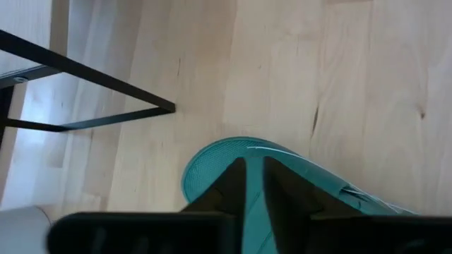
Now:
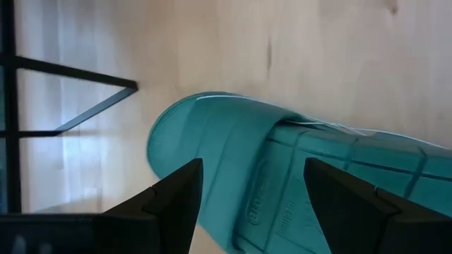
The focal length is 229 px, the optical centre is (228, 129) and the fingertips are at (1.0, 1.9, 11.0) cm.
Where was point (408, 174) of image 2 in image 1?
out of view
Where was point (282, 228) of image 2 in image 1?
out of view
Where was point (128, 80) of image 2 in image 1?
[169, 102]
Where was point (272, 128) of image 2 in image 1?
[338, 194]
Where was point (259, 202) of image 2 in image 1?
out of view
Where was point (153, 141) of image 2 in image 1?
[192, 169]
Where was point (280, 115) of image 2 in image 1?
[341, 185]
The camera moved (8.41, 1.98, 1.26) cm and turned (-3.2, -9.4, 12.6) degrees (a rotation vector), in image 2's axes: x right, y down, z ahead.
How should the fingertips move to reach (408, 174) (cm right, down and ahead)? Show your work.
In image 1: out of view, so can't triangulate
Estimated depth ~ 10.1 cm
Right of the camera ~ 8.1 cm
Down from the camera ~ 2.0 cm
Offset = (right, down, depth) - fingertips = (8.1, 2.0, 10.1) - (1.0, 1.9, 11.0) = (7.1, 0.1, -0.9) cm
Is that point where the fingertips would close? no
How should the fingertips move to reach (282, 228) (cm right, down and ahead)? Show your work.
In image 1: out of view, so can't triangulate
Estimated depth ~ 13.8 cm
Right of the camera = (x - centre x) * depth / focal length = (282 - 228) * 13.8 / 229 = 3.3 cm
Down from the camera = (y - centre y) * depth / focal length = (228 - 129) * 13.8 / 229 = 6.0 cm
Offset = (right, down, depth) - fingertips = (3.3, 6.0, 13.8) - (1.0, 1.9, 11.0) = (2.3, 4.1, 2.8) cm
Is that point where the fingertips would close? no
